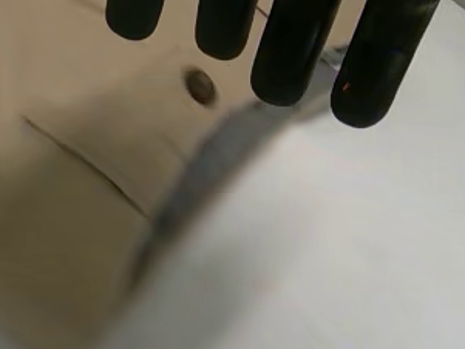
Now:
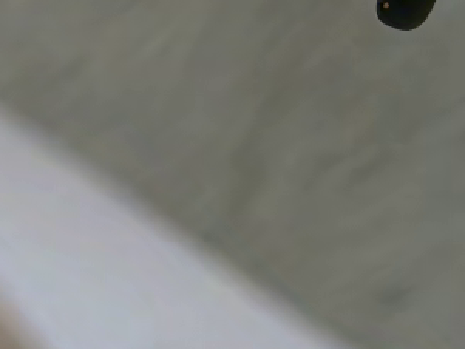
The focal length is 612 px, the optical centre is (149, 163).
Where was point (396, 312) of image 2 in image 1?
out of view
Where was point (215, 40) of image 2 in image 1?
out of view
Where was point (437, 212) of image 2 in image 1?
out of view
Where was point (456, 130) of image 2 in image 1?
out of view
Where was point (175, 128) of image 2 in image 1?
out of view
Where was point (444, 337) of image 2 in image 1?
out of view
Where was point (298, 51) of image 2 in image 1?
out of view
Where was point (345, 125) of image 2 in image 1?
out of view
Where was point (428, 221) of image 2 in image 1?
out of view
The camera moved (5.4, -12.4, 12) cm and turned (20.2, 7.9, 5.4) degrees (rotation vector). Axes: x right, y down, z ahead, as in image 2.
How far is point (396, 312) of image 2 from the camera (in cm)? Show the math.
Match in image 1: out of view, so can't triangulate
Depth: about 56.4 cm
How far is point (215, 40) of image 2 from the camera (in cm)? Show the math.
Match in image 1: out of view, so can't triangulate
Depth: about 63.0 cm
